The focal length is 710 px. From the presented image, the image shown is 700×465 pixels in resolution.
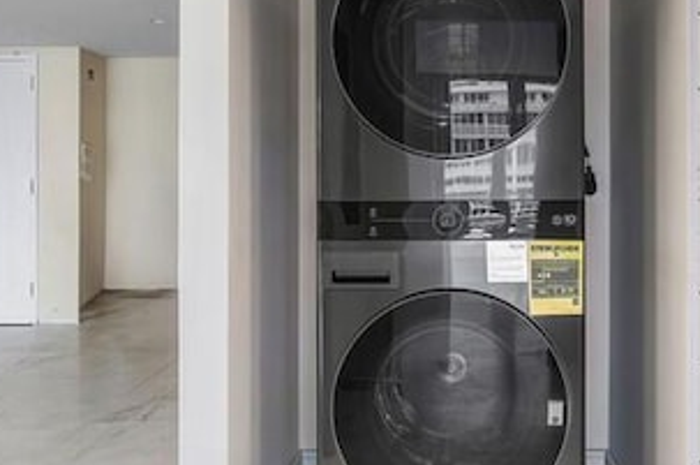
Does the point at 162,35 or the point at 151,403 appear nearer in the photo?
the point at 151,403

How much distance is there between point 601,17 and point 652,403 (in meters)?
1.58

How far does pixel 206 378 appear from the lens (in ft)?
6.74

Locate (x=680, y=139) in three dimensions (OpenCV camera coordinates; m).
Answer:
(0.95, -0.26, 1.92)

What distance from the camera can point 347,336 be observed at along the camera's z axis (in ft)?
6.45

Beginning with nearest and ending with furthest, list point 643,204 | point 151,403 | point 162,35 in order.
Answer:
point 643,204 < point 151,403 < point 162,35

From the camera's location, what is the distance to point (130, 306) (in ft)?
23.0

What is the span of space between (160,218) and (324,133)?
582 cm

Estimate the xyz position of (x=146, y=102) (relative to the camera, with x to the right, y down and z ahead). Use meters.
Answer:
(-1.96, -1.29, 7.31)

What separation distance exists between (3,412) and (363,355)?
9.36ft

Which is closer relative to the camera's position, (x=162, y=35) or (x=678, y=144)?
(x=678, y=144)

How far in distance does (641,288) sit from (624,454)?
27.9 inches

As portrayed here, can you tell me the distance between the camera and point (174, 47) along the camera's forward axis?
659 centimetres

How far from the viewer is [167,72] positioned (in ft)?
23.8

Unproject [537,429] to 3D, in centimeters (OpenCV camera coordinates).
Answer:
(51, 53, 190)

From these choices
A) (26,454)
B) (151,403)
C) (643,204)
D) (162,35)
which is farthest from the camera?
(162,35)

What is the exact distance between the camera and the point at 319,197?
1962 millimetres

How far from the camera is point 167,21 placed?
5315 mm

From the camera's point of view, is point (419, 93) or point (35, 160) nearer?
point (419, 93)

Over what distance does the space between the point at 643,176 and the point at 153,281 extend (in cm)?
606

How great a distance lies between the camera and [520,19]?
1856mm

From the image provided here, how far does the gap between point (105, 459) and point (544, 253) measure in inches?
91.9

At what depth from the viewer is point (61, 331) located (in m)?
6.12
